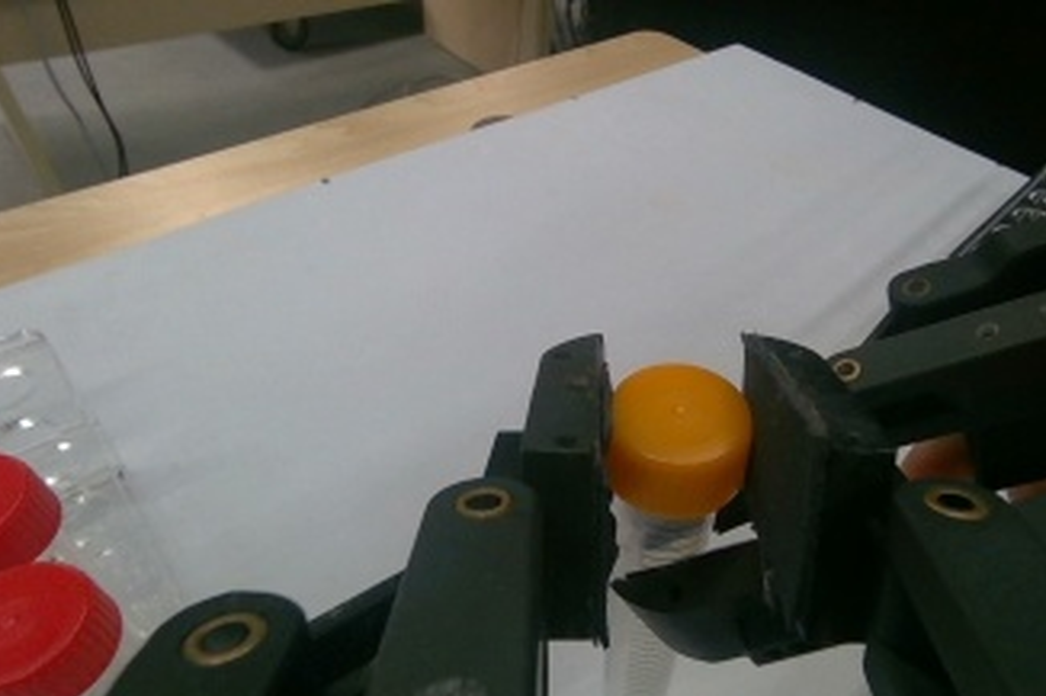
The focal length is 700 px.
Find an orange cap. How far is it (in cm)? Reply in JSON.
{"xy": [681, 408], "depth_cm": 9.7}
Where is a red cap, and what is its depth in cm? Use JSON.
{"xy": [30, 633], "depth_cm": 10.1}
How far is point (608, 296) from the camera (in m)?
0.363
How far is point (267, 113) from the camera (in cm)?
176.9
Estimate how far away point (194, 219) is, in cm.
40.6
